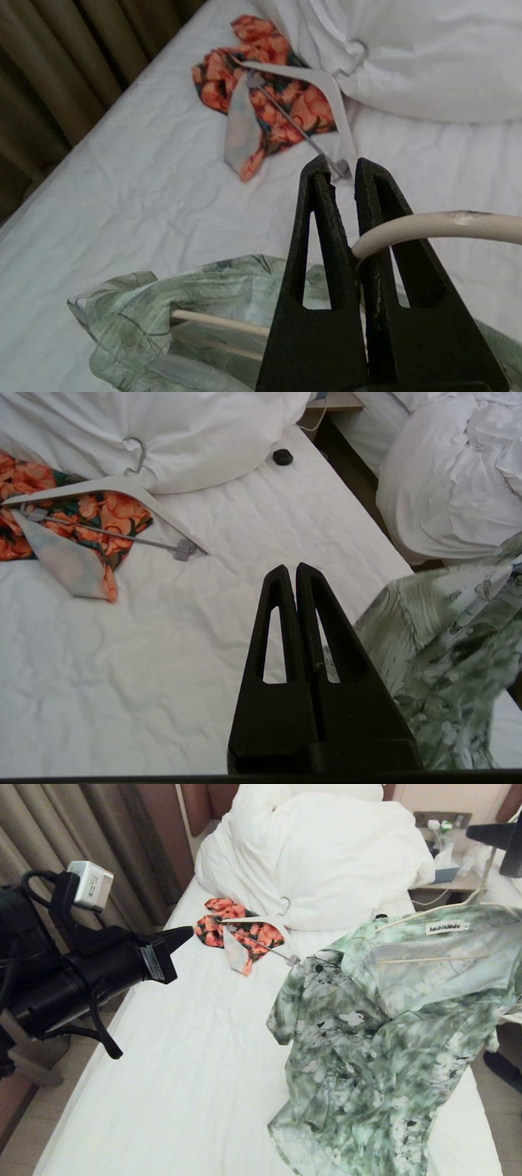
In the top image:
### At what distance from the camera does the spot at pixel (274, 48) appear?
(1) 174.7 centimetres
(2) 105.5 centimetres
(2)

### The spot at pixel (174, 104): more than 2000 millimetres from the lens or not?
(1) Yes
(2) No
(2)

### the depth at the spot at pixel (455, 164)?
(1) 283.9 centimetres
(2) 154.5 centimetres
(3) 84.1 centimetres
(3)

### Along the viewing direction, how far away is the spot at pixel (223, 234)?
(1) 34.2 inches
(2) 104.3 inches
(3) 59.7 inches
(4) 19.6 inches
(1)

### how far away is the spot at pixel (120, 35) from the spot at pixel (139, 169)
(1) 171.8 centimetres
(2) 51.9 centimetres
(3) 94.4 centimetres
(3)

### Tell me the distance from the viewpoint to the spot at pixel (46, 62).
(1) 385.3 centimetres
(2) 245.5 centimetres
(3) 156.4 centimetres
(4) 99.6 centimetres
(3)

